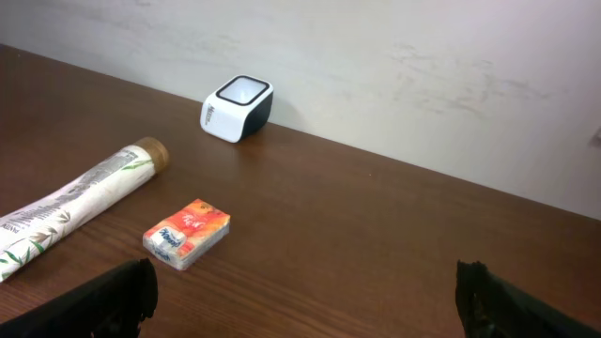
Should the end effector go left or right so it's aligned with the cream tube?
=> left
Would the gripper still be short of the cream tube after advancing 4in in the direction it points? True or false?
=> True
